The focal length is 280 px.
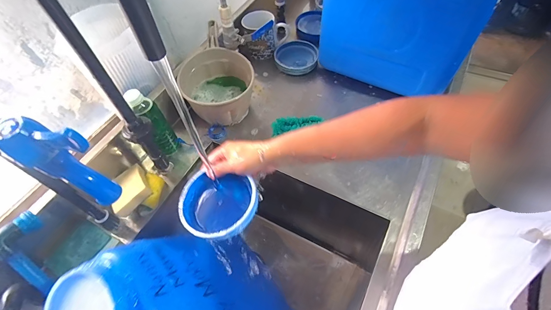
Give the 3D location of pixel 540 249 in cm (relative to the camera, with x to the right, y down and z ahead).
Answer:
(19.0, 6.8, 20.3)

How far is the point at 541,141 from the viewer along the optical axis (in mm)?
313

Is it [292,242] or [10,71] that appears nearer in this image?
[10,71]

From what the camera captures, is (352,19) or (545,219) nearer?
(545,219)

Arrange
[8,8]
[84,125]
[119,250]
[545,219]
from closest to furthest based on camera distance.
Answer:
[545,219], [119,250], [8,8], [84,125]

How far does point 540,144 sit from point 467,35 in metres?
0.33

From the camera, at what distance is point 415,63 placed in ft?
2.00

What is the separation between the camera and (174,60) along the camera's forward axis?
75.5cm

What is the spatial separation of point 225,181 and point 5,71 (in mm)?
424

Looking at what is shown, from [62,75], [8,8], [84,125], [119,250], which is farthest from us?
[84,125]

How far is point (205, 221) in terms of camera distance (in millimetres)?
442

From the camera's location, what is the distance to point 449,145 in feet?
1.14

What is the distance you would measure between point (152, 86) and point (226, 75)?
183 mm

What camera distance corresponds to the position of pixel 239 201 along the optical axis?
45.4 cm

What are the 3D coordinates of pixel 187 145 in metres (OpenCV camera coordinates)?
(-0.199, -0.022, 0.646)

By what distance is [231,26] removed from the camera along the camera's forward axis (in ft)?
2.09

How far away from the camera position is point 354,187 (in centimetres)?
58.1

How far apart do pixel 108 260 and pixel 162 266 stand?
7.1cm

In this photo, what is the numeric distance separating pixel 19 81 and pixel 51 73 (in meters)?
0.05

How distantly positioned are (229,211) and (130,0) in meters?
0.32

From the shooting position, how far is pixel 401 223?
1.741ft

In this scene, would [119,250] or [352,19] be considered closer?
[119,250]

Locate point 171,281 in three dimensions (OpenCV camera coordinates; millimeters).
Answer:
(-150, 182, 411)
